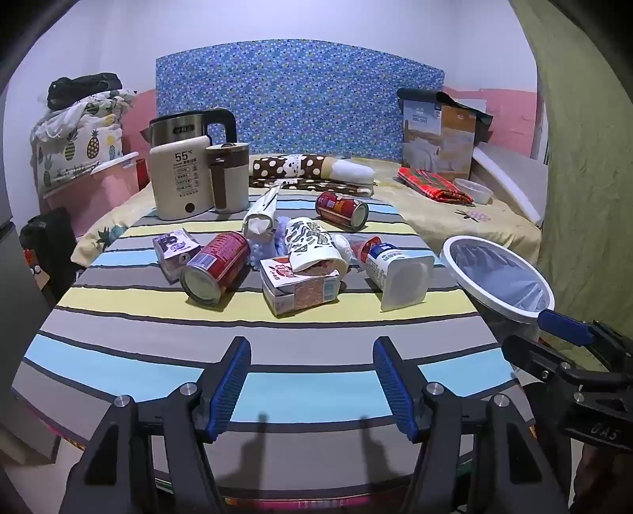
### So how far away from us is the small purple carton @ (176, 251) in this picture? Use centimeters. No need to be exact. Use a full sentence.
The small purple carton @ (176, 251) has a depth from the camera of 26 cm.

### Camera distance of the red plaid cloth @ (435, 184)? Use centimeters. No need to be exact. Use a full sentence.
The depth of the red plaid cloth @ (435, 184) is 94 cm.

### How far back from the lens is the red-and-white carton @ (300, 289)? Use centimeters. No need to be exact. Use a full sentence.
The range from the camera to the red-and-white carton @ (300, 289) is 23 cm.

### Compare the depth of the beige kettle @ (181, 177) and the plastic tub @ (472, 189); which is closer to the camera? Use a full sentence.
Measured from the camera, the closer of the beige kettle @ (181, 177) and the plastic tub @ (472, 189) is the beige kettle.

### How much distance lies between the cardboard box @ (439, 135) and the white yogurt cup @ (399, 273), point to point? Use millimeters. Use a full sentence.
The cardboard box @ (439, 135) and the white yogurt cup @ (399, 273) are 1235 mm apart.

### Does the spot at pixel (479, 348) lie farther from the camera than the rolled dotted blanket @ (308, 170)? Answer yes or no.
No

